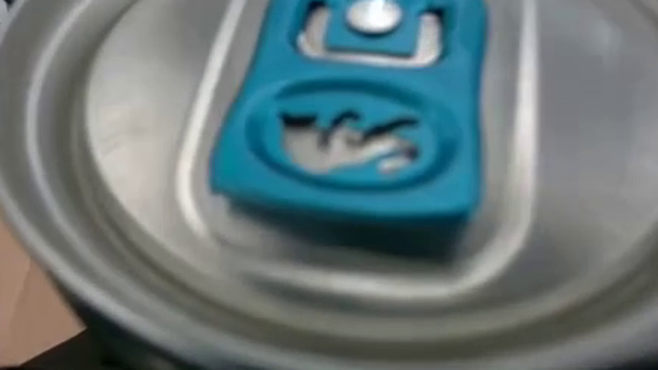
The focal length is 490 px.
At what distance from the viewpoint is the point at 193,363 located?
0.201 feet

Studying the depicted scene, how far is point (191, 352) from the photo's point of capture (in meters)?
0.06

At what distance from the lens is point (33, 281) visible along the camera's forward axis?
0.18 meters

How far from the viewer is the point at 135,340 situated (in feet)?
0.20

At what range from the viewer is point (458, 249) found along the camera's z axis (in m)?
0.08
